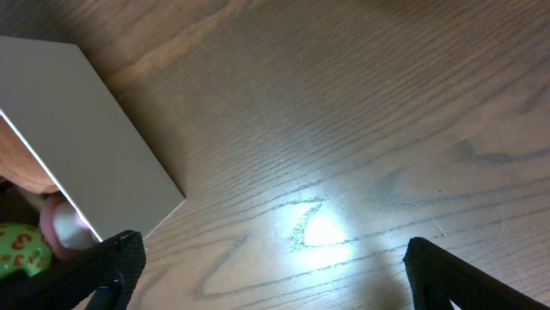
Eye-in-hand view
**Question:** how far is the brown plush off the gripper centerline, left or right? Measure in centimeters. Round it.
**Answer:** left 20

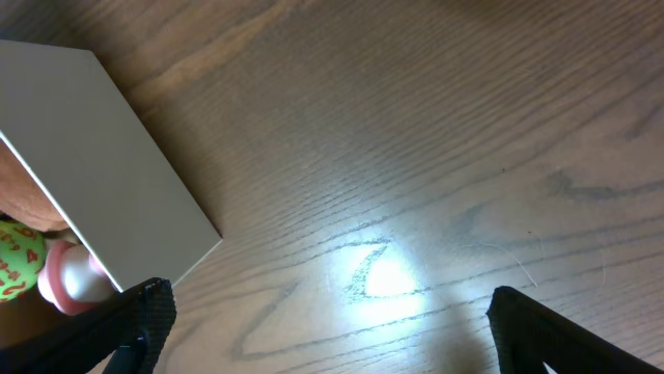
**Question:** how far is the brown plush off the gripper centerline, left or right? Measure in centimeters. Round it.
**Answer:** left 20

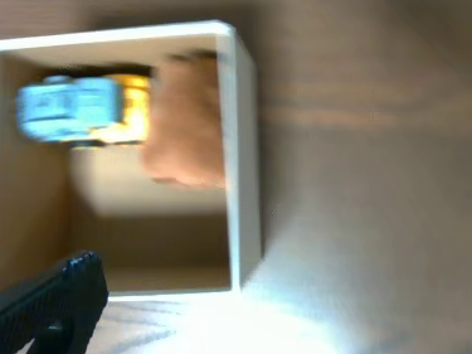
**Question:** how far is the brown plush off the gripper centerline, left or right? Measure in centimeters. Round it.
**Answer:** left 8

